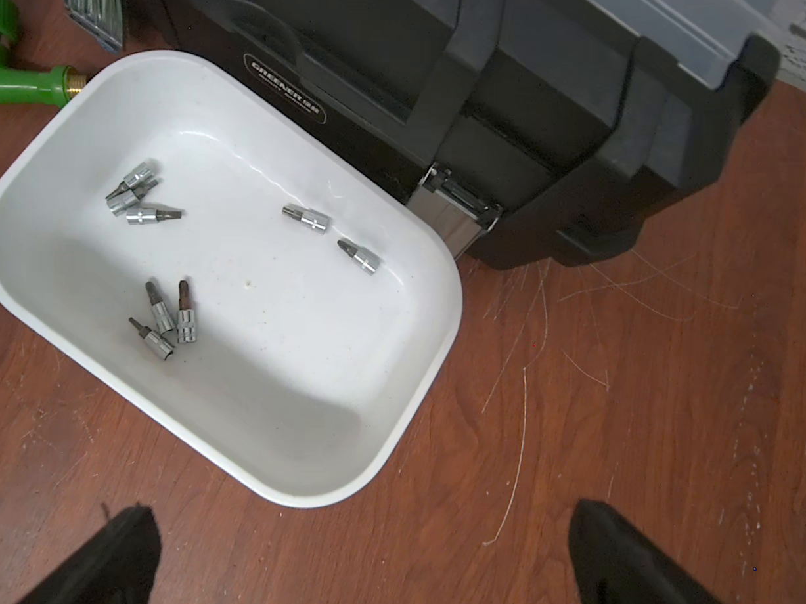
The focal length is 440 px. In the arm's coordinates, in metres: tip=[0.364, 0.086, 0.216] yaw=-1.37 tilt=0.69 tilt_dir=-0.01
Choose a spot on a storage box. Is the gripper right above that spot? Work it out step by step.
Storage box: at (304, 385)
Spot straight below the gripper: (319, 431)
Gap right in the picture: about -0.010 m
Gap up in the picture: about 0.027 m
Picture right, in the arm's axes = (cos(yaw), sin(yaw)) = (cos(-1.37), sin(-1.37)) = (0.199, -0.980)
Picture up, in the arm's axes = (-sin(yaw), cos(yaw)) = (0.980, 0.199)
Move = gap right * picture right + gap up * picture up = -0.010 * (0.199, -0.980) + 0.027 * (0.980, 0.199) = (0.024, 0.015) m
Target = tip + move = (0.364, 0.086) + (0.024, 0.015) = (0.388, 0.101) m
Length of the move = sqrt(0.024^2 + 0.015^2) = 0.028 m
Lined up (within 0.02 m)? 0.028 >= 0.02, so no
